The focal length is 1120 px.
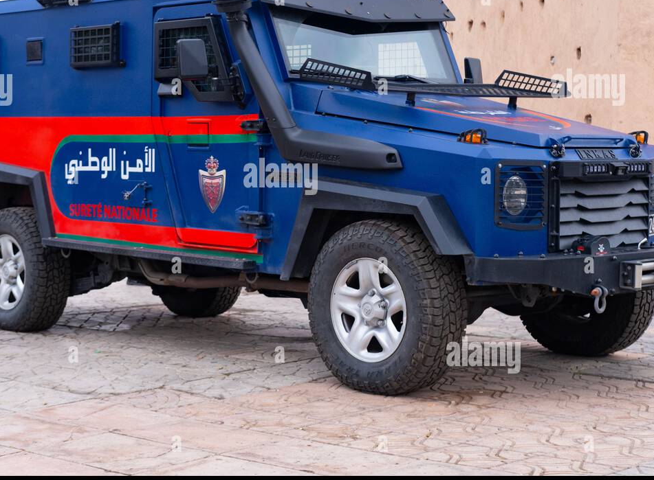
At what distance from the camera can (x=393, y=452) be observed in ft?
18.1

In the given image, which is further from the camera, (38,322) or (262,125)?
(38,322)

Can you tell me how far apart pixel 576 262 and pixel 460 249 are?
69 centimetres

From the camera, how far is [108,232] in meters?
8.80

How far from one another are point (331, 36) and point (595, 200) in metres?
2.21

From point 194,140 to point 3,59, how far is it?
103 inches

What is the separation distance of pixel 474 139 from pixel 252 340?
345cm

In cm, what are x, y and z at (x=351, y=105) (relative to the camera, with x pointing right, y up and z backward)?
(16, 87, -717)

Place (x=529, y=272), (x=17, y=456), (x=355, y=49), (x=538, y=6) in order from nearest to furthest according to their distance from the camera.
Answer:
(x=17, y=456), (x=529, y=272), (x=355, y=49), (x=538, y=6)

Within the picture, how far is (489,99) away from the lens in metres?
8.35

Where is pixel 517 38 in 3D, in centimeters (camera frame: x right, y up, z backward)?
(316, 335, -1858)

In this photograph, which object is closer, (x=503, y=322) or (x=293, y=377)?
(x=293, y=377)

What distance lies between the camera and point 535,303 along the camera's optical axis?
737 cm

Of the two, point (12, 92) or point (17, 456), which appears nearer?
point (17, 456)

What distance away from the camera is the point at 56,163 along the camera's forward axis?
9150 mm

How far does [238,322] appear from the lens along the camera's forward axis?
10.4 m

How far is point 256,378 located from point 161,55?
8.25 ft

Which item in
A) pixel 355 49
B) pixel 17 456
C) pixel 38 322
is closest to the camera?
pixel 17 456

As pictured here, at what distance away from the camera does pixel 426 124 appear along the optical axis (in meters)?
6.87

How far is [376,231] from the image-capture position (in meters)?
6.86

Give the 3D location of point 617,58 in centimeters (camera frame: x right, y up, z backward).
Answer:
(382, 239, -1476)
